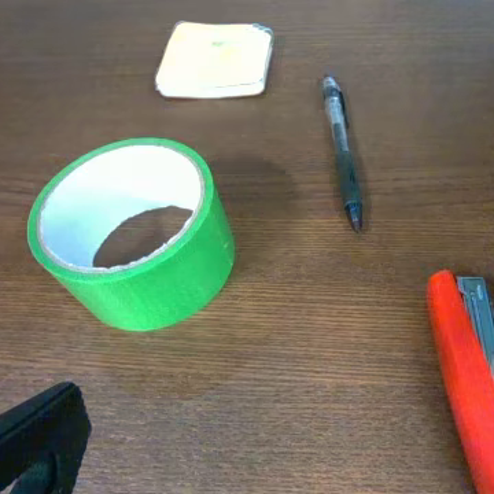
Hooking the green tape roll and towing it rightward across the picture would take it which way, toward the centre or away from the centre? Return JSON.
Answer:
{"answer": "toward the centre"}
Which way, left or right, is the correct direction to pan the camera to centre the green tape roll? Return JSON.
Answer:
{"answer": "left"}
